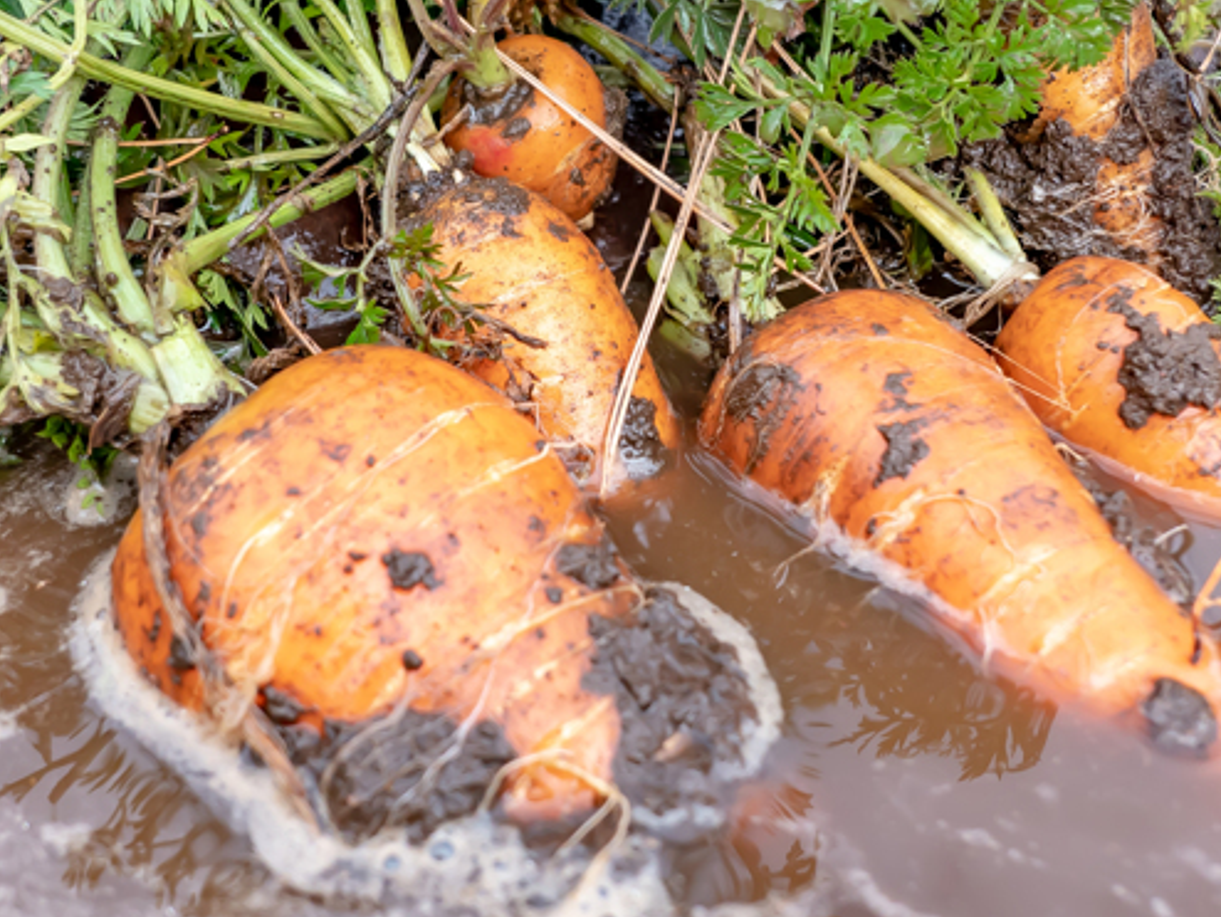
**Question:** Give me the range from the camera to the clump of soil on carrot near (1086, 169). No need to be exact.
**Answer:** About 39 cm.

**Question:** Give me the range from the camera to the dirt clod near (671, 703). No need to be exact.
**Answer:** About 29 cm.

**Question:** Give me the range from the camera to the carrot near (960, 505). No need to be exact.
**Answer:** About 33 cm.

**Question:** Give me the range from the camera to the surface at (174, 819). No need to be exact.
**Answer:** About 27 cm.

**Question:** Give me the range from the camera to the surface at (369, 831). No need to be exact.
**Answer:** About 27 cm.

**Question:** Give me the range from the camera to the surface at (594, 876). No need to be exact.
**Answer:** About 27 cm.

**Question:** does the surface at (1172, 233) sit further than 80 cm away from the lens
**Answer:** No.

